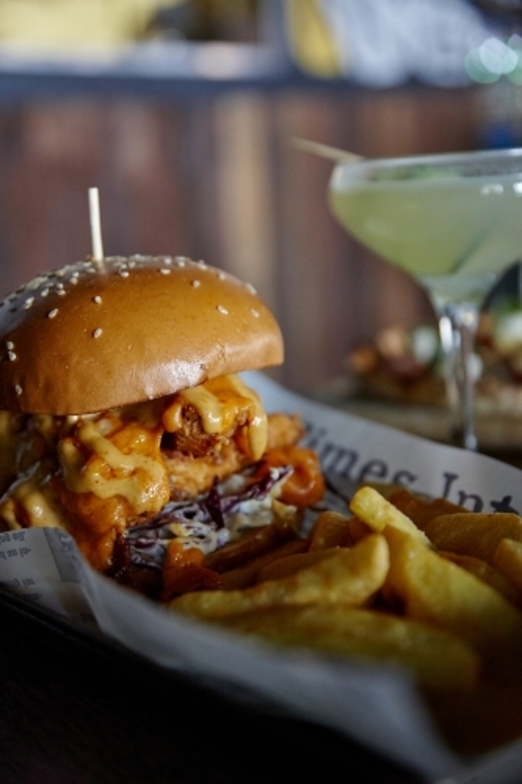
Depth-wise, the glass stem at (460, 369) or the french fry at (369, 640): which comes first? Reply in plain English.
Looking at the glass stem at (460, 369) and the french fry at (369, 640), the camera sits closer to the french fry.

In three-dimensional space, how far apart are the glass stem at (460, 369) and the wooden skewer at (96, 225), in cm? Reply in plain English.
In the real scene, the glass stem at (460, 369) and the wooden skewer at (96, 225) are separated by 18.8 centimeters, point to point.

